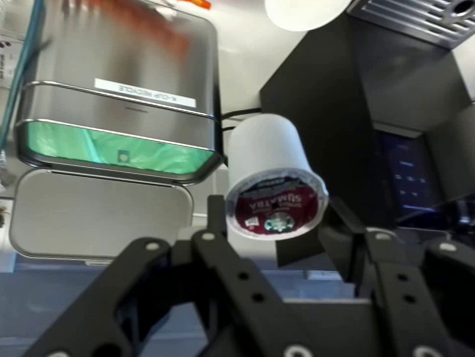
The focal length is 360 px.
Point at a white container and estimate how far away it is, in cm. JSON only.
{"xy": [278, 194], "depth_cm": 15.7}
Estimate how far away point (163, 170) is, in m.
0.501
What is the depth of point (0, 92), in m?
0.529
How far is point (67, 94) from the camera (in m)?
0.404
